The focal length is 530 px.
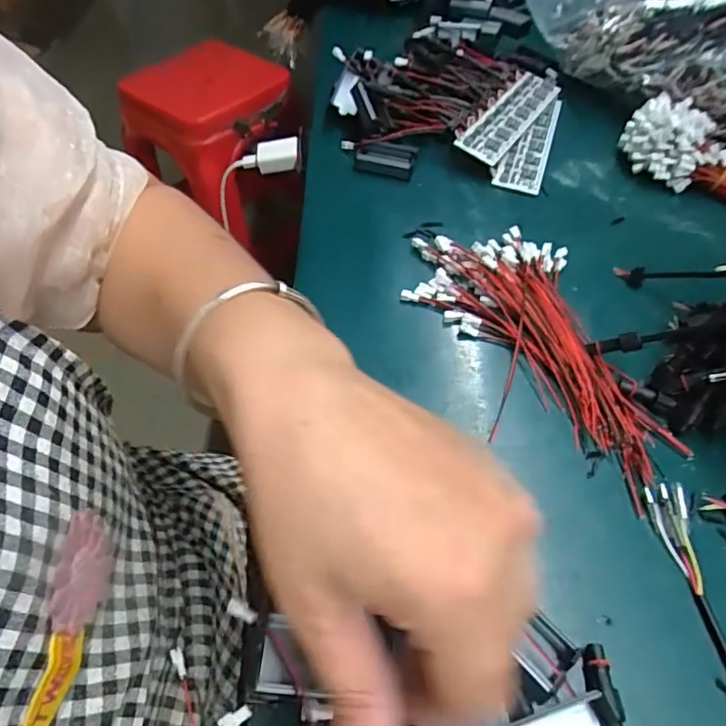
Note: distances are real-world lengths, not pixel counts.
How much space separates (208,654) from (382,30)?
0.734 metres

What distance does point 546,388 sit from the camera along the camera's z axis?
0.334m

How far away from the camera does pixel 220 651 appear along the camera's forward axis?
0.893ft

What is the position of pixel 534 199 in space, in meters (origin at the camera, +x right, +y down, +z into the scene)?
(0.147, -0.139, 0.450)

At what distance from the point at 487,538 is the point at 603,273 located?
1.020 feet

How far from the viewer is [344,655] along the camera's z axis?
156 millimetres

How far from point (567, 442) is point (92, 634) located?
25.6 cm

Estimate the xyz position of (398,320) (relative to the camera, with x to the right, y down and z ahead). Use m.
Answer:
(0.025, -0.031, 0.380)

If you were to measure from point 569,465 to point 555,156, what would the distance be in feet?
1.294

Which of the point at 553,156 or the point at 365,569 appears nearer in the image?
the point at 365,569

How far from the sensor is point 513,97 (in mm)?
509

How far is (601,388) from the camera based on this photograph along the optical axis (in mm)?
321

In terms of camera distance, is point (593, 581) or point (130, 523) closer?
point (130, 523)

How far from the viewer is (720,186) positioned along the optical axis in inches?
17.33

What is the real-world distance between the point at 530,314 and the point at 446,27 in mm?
418

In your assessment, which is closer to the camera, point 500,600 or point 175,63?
point 500,600

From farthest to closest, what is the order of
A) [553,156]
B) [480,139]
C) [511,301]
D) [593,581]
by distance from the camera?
[553,156] > [480,139] > [511,301] > [593,581]

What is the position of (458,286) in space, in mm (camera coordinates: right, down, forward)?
(69, -55, 380)

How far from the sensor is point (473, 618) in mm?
139

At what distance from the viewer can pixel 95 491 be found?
0.201 meters

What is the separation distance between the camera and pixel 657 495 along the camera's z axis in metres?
0.286

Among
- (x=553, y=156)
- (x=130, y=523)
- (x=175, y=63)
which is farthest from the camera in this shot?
(x=175, y=63)

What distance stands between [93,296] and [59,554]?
0.481ft
